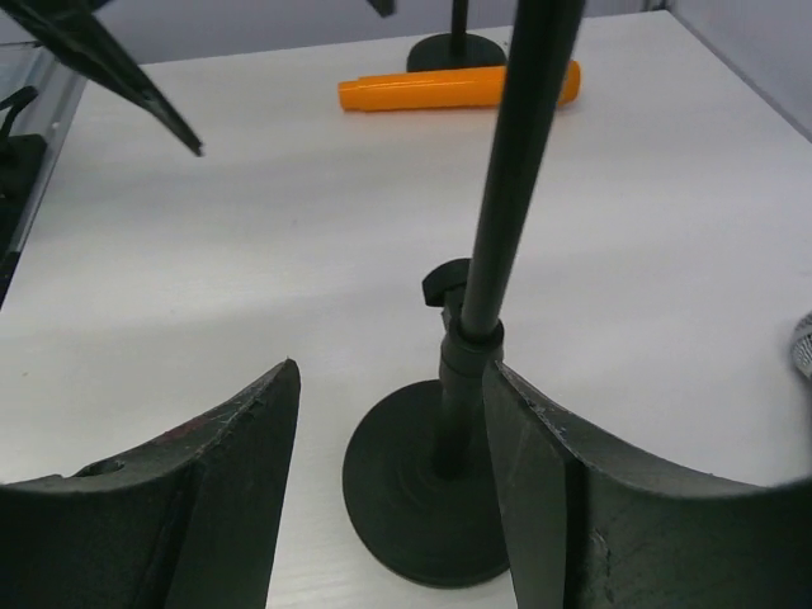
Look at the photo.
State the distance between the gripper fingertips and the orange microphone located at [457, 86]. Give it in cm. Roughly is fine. 40
